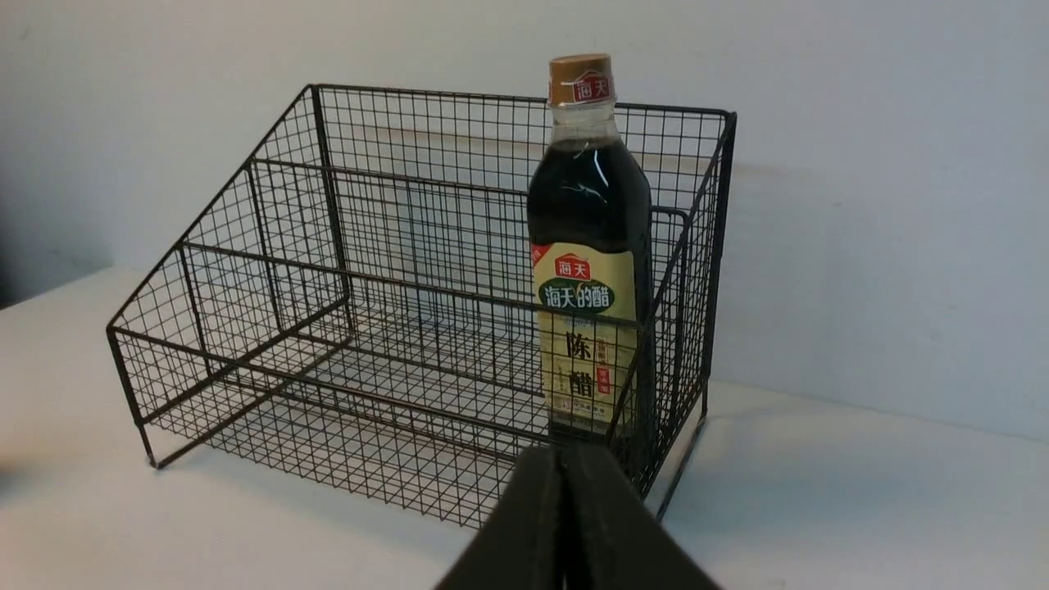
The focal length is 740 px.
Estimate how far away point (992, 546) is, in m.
0.473
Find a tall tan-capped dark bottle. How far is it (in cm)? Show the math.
Position in the image: (588, 189)
Edge pixels: (532, 249), (650, 247)
Size in the image = √((650 - 532)² + (249 - 247)²) = 118 px
Real size ≈ 6.8 cm
Distance from the camera = focal length × real size / size in the image = 740 × 6.8 / 118 = 42.6 cm
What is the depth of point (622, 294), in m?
0.422
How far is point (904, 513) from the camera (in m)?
0.506
